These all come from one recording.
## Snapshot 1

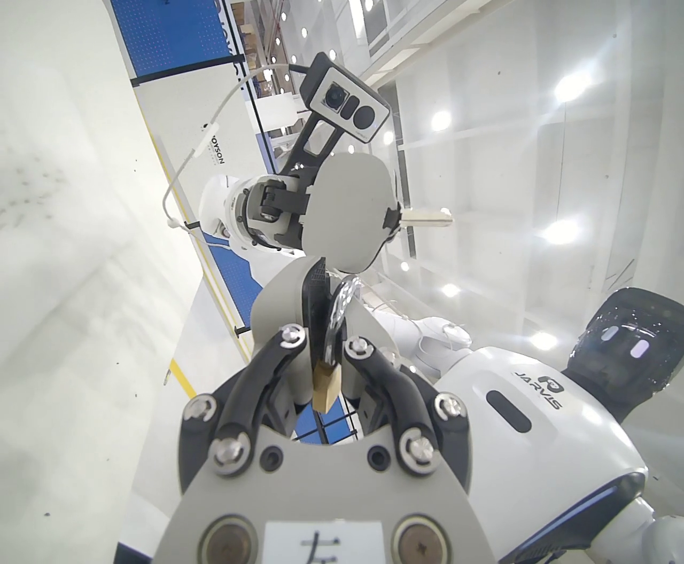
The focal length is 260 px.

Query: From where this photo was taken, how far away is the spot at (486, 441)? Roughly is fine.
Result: 0.4 m
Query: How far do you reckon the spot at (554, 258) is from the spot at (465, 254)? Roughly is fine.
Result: 1.3 m
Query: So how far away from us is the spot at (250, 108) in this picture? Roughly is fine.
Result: 2.6 m
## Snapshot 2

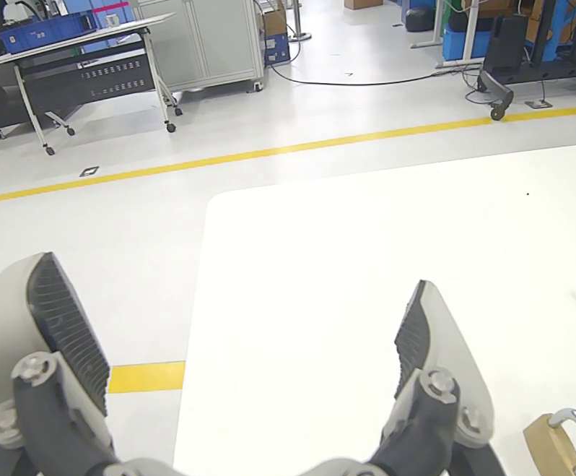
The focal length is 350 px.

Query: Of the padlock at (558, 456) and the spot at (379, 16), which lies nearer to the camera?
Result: The padlock at (558, 456)
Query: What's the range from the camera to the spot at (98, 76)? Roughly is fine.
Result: 2.6 m
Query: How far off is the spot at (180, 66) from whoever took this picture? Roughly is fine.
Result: 3.0 m
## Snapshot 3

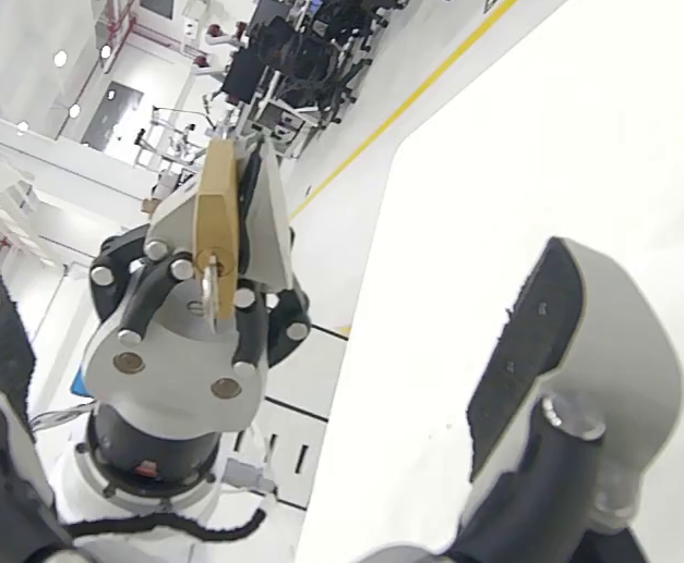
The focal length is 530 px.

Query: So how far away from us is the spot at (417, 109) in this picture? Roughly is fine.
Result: 2.9 m
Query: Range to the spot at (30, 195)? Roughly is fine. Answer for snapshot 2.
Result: 2.1 m
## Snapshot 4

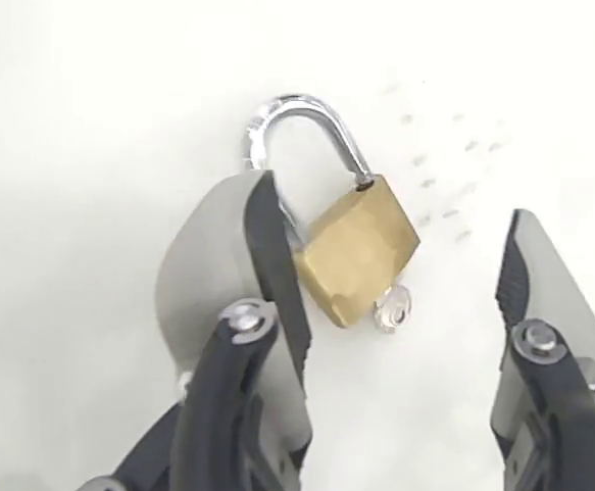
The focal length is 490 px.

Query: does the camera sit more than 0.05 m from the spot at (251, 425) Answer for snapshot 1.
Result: Yes
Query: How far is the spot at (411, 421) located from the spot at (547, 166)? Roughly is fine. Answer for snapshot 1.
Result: 4.2 m
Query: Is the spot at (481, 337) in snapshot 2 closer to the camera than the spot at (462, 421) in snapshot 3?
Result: Yes
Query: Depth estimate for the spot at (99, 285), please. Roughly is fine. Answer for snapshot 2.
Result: 1.4 m
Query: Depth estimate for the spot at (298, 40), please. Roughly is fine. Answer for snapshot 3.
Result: 4.4 m
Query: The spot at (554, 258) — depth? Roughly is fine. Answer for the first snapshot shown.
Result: 3.4 m
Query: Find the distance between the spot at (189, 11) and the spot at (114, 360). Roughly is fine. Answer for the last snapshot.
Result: 0.1 m
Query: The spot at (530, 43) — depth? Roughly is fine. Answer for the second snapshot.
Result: 2.5 m
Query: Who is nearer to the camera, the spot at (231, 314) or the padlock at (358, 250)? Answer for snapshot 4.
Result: The spot at (231, 314)
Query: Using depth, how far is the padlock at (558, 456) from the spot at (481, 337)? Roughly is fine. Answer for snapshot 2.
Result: 0.1 m
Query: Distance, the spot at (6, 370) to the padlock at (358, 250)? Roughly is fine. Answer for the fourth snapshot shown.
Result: 0.1 m
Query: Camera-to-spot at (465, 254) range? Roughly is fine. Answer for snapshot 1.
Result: 4.5 m
